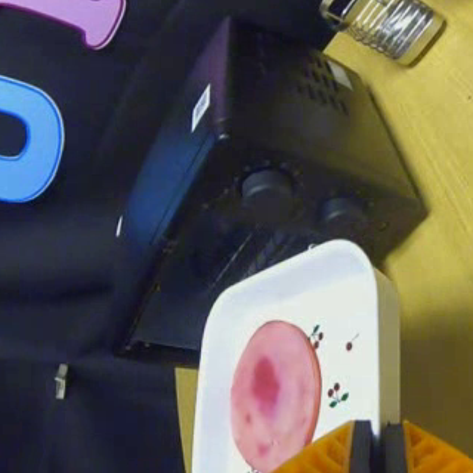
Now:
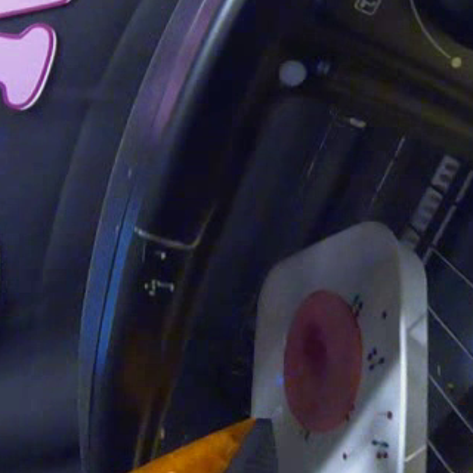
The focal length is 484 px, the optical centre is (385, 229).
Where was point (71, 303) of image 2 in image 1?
[111, 182]
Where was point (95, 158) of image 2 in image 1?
[146, 88]
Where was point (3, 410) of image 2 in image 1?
[40, 251]
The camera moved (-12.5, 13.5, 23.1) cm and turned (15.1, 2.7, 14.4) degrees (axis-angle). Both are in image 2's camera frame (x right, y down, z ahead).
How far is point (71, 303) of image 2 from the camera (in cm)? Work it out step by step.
In image 1: (111, 182)
Lens distortion: too large to triangulate
Depth by eye ≈ 57.4 cm
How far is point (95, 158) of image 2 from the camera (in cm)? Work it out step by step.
In image 1: (146, 88)
Lens distortion: too large to triangulate
Depth by eye ≈ 53.0 cm
